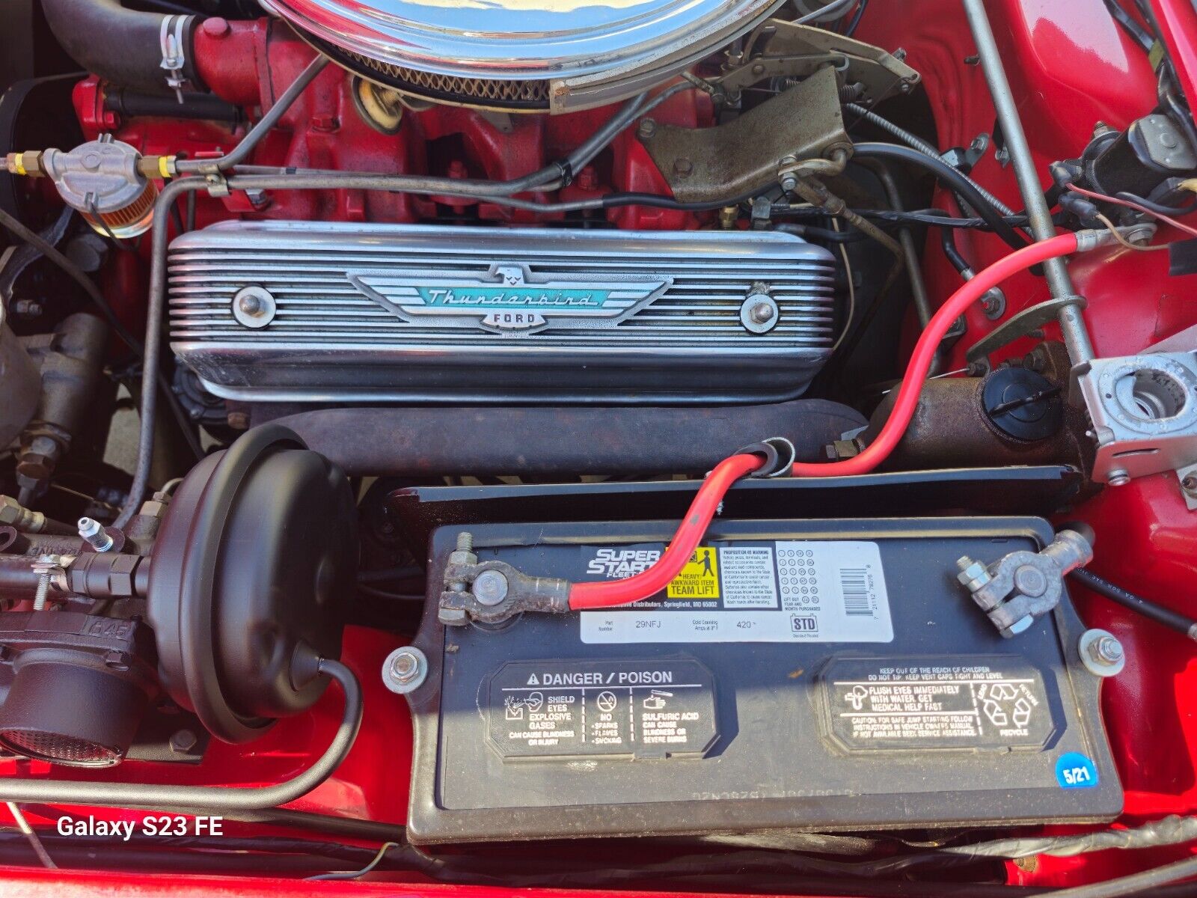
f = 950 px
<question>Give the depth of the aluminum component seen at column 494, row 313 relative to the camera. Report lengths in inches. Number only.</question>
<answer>22.8</answer>
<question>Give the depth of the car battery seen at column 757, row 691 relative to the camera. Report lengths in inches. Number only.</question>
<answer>18.5</answer>
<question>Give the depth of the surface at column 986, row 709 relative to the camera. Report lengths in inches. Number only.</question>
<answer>18.5</answer>
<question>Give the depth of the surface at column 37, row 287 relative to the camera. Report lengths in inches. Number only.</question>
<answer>27.1</answer>
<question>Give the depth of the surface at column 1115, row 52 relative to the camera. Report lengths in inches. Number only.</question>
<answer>22.7</answer>
